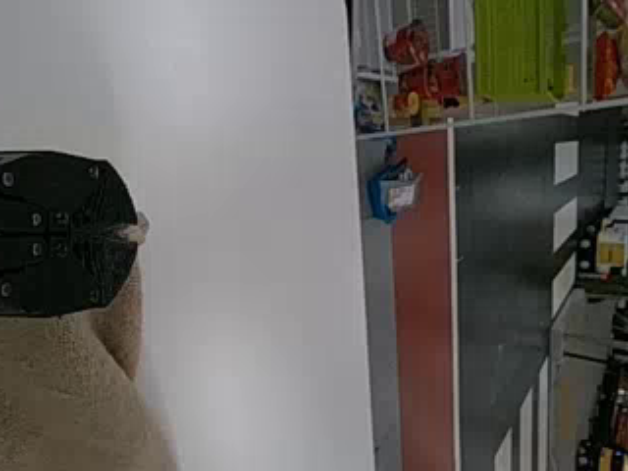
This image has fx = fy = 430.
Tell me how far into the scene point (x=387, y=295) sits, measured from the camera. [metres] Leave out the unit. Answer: 2.34
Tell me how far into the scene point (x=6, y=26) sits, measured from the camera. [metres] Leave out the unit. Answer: 0.22
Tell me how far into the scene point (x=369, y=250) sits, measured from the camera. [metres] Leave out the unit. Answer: 2.16
